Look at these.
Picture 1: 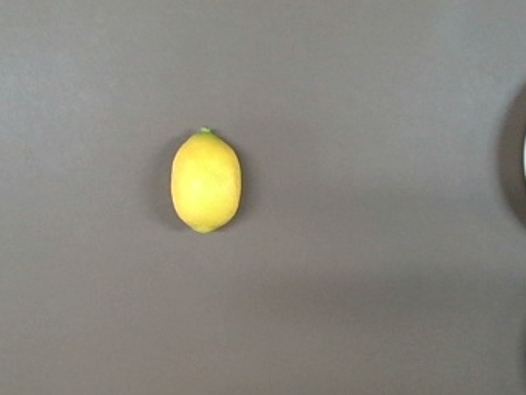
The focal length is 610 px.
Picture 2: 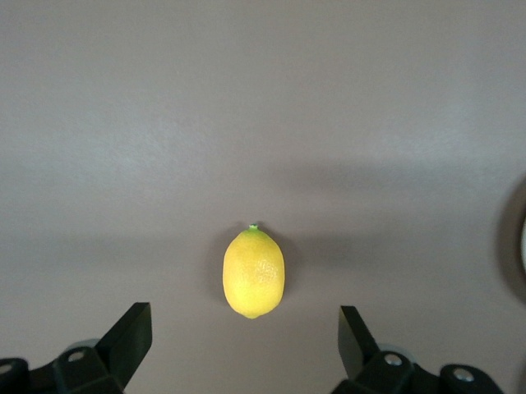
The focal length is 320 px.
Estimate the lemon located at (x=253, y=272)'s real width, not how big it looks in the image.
5.9 cm.

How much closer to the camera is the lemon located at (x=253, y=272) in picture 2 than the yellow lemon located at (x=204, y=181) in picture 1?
22.1 cm.

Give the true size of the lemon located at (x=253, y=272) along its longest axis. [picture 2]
9.3 cm.

